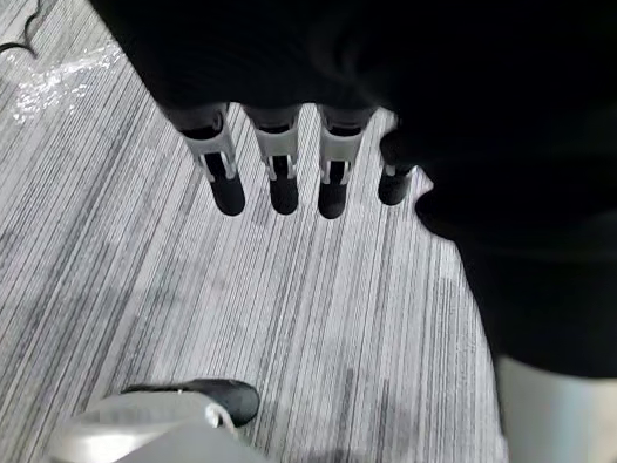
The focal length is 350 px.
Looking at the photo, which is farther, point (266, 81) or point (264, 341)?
point (264, 341)

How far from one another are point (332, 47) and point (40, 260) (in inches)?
23.63

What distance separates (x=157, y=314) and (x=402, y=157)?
21.36 inches

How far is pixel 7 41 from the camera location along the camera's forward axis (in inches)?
24.47

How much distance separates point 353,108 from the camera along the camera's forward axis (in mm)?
100

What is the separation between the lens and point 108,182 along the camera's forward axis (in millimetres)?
587

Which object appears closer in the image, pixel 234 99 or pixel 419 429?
pixel 234 99

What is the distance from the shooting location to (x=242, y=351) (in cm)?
55.2

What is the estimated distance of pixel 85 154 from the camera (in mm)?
593

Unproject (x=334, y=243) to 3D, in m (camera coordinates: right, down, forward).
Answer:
(0.049, 0.023, 0.669)

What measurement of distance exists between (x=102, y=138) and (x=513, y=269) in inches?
27.25

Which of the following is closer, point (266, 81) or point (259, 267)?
point (266, 81)

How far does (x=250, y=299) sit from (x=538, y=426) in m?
0.535

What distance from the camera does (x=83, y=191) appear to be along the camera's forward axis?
1.865 ft

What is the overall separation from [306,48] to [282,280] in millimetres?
559

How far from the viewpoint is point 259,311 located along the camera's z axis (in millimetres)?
583

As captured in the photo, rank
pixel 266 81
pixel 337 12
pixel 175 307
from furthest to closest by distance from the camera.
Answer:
pixel 175 307 > pixel 266 81 > pixel 337 12

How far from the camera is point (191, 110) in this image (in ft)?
0.332

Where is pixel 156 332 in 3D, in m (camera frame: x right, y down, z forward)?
(-0.230, 0.153, 0.523)

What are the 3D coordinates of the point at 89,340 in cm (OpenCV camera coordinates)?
(-31.4, 15.6, 49.2)

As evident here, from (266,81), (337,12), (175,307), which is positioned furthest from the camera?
(175,307)

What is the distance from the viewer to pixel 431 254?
72.6 cm

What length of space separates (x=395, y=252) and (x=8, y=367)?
2.090 ft
